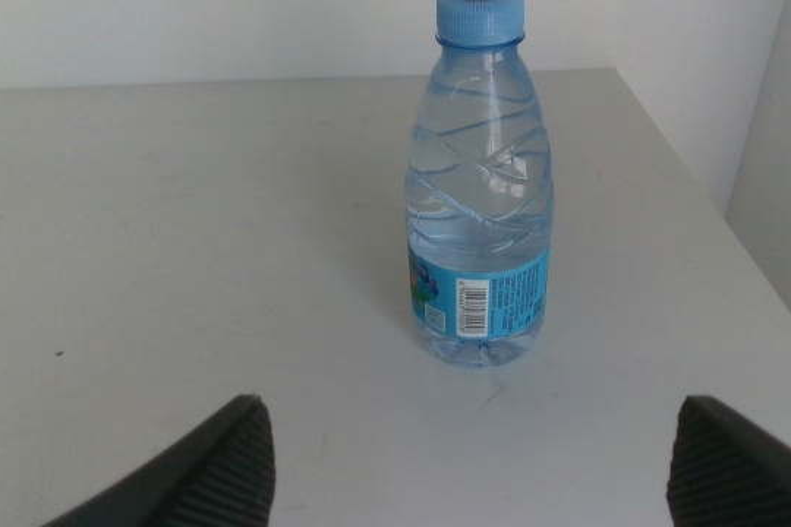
Aim at the bottle image vertical direction:
Up
hand lateral shift for the blue cap:
0.8 centimetres to the right
gripper lateral delta to the bottle:
0.7 centimetres to the right
the bottle along-axis distance ahead of gripper:
15.3 centimetres
claw tip to the label distance:
16.9 centimetres
